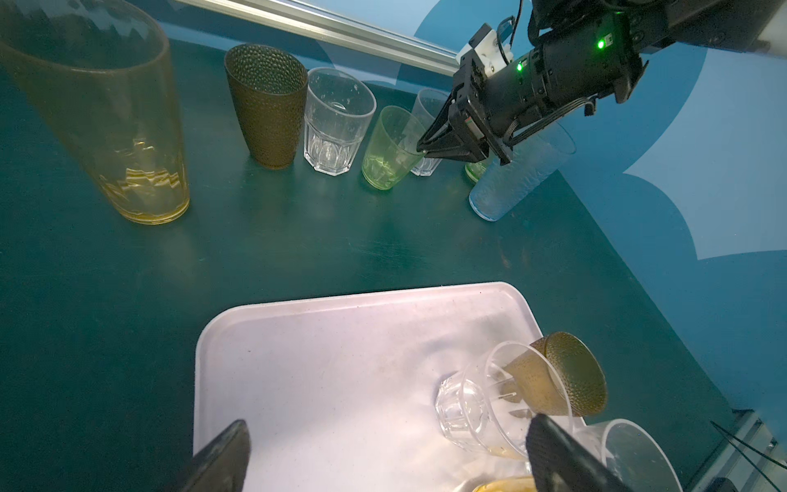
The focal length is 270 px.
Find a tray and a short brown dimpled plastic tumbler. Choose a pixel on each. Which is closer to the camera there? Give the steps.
Tray: at (329, 371), depth ~ 25.1 cm
Short brown dimpled plastic tumbler: at (266, 74), depth ~ 30.0 cm
Depths: 25.1 < 30.0
Closer: tray
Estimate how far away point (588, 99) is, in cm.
22.1
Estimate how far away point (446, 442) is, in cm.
26.3
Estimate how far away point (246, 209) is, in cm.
29.9
